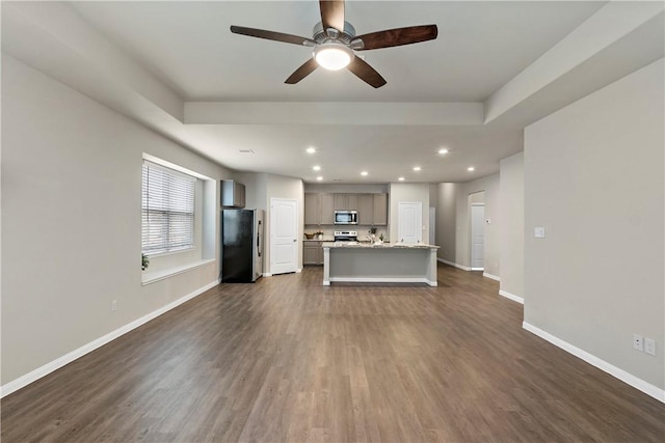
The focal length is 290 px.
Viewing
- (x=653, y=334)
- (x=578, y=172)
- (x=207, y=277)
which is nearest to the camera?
(x=653, y=334)

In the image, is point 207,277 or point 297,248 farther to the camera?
point 297,248

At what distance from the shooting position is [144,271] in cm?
445

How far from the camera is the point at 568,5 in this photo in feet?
6.82

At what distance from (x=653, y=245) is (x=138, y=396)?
4141 millimetres

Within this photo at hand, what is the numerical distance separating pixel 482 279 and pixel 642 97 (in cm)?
549

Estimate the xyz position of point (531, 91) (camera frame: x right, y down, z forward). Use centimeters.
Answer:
(193, -126, 286)

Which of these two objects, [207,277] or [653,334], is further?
[207,277]

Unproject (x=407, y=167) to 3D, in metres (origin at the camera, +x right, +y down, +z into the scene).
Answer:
(1.67, -1.20, 6.52)

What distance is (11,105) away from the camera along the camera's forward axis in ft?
7.39

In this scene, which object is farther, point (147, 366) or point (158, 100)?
point (158, 100)

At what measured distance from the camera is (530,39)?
2.46m

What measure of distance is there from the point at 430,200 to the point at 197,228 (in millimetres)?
8262

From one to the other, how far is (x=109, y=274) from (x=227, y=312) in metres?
1.61

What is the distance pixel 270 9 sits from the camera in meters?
2.15

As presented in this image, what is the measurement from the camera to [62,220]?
270cm

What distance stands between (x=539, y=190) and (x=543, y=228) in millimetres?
469

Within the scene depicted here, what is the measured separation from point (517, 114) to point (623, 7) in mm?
1436

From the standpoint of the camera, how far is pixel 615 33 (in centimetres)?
203

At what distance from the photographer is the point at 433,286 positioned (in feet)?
20.6

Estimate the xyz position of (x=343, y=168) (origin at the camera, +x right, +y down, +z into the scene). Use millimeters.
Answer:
(249, -1212, 6723)

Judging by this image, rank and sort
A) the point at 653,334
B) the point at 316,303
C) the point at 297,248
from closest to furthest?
the point at 653,334, the point at 316,303, the point at 297,248

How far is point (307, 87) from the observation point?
3318 mm
